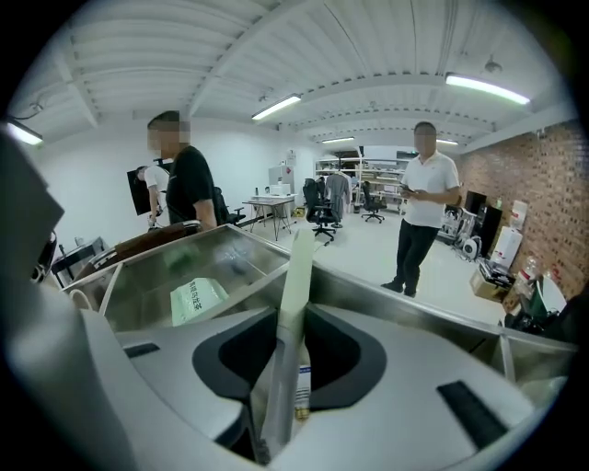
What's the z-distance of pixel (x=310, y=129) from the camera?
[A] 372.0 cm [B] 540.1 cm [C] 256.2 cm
A
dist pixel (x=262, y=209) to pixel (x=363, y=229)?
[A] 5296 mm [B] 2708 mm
B
